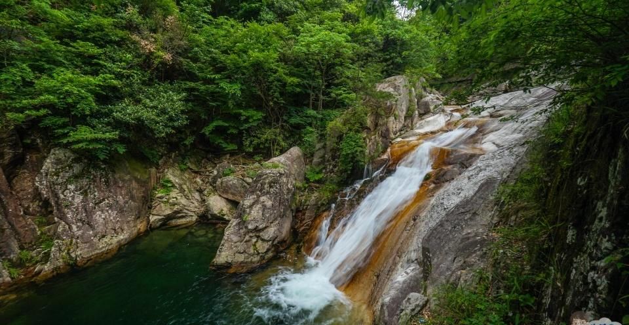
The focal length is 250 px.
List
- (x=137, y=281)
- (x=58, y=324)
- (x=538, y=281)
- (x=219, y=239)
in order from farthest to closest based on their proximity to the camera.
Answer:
(x=219, y=239), (x=137, y=281), (x=58, y=324), (x=538, y=281)

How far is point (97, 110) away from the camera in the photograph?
8.50 metres

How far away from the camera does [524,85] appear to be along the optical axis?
8.08 feet

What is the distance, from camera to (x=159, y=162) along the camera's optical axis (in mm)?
10844

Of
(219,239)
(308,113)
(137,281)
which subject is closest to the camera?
(137,281)

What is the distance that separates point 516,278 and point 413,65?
44.1 ft

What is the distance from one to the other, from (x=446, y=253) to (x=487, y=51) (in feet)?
10.4

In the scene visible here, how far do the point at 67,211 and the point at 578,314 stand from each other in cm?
1116

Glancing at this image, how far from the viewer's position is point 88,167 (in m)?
8.25

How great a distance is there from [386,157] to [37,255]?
11009 mm

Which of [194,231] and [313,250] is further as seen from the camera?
[194,231]

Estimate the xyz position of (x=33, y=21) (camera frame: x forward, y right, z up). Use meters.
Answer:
(8.35, -9.43, 4.71)

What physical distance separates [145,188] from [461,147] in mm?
11584

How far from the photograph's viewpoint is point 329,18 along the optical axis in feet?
43.5

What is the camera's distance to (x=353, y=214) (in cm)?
806

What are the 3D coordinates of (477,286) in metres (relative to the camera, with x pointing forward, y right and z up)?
(3.30, 2.17, -1.64)

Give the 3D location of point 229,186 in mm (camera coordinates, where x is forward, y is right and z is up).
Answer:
(10656, -3635, -1010)

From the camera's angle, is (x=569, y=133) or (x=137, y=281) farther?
(x=137, y=281)

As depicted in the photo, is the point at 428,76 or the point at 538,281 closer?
the point at 538,281

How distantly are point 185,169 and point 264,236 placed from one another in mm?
5981

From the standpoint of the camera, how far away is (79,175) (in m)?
8.03

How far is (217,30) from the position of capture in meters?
11.7

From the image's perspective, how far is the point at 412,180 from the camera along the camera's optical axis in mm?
7488
